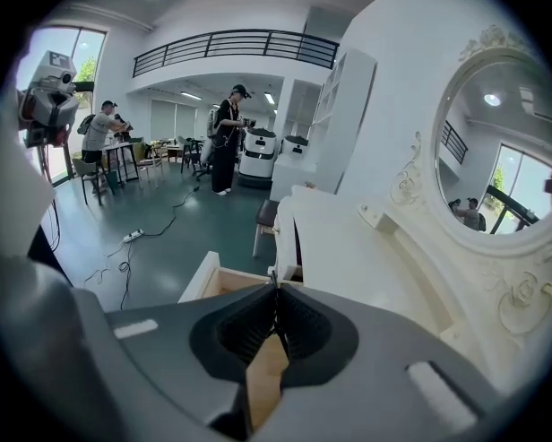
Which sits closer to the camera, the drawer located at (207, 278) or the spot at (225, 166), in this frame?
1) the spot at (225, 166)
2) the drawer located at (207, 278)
2
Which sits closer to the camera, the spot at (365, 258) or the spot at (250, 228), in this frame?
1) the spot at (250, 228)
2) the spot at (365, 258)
2
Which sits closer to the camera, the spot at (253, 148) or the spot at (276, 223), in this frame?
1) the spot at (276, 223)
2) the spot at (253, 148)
1
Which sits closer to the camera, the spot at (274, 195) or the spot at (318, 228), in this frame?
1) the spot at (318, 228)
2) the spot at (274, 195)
1
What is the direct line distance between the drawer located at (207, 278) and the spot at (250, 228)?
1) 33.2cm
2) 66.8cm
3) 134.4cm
3
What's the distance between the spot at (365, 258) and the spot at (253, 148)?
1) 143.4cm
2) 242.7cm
2
